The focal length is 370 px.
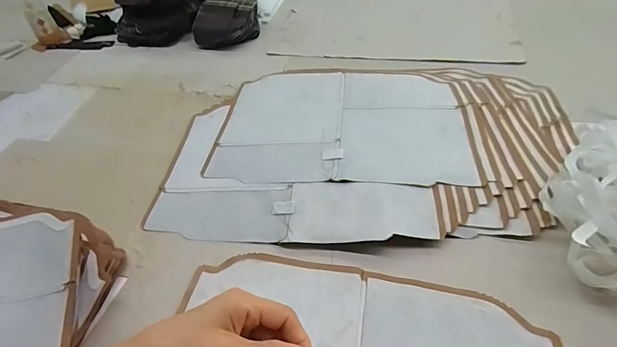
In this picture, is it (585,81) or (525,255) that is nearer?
(525,255)

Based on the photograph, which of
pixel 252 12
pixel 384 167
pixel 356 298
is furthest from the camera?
pixel 252 12

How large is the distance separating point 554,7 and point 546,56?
0.799 ft

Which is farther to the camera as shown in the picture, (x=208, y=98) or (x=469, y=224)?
(x=208, y=98)

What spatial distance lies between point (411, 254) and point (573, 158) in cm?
26.1

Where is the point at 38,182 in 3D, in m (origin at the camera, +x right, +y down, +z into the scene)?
(-0.484, 0.016, 0.623)

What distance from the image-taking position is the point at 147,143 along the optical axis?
69.6cm

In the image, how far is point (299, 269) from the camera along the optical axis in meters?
0.48

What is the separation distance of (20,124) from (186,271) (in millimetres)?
651

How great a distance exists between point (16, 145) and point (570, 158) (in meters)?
0.96

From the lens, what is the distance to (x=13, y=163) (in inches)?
25.96

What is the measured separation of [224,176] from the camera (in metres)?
0.59

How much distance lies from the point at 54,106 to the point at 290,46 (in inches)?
22.89

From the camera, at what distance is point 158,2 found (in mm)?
979

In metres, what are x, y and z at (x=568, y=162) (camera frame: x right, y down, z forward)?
(0.348, -0.014, 0.538)

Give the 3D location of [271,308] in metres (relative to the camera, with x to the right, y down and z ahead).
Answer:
(-0.028, 0.101, 0.273)

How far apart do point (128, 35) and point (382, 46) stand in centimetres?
69.5

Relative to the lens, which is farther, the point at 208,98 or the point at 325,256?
the point at 208,98

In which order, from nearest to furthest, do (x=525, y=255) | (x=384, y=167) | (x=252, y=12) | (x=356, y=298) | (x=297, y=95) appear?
(x=356, y=298)
(x=525, y=255)
(x=384, y=167)
(x=297, y=95)
(x=252, y=12)

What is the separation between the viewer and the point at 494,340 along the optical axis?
1.358ft

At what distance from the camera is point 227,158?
622 mm

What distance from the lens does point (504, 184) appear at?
1.791 feet

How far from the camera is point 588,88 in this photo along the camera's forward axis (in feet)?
2.45
